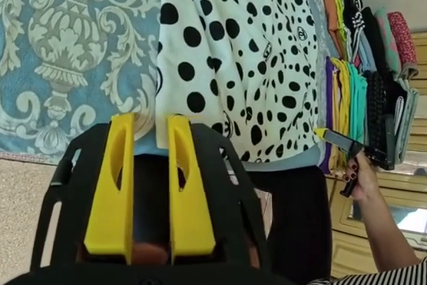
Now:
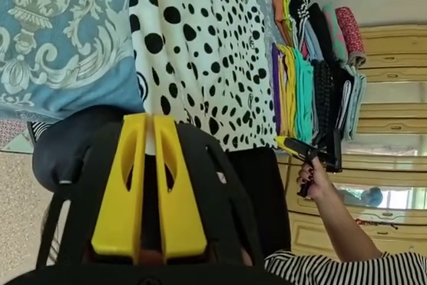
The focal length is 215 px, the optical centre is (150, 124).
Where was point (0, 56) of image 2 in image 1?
[31, 124]
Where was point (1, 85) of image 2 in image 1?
[36, 148]
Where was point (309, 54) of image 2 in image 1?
[362, 64]
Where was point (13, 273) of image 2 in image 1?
hidden
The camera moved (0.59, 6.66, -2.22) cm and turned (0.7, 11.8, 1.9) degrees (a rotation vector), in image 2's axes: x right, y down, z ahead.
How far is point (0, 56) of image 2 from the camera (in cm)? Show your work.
Match in image 1: (31, 124)
Lens distortion: too large to triangulate
Depth ~ 16.1 cm
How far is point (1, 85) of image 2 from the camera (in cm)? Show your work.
Match in image 1: (36, 148)
Lens distortion: too large to triangulate
Depth ~ 18.0 cm
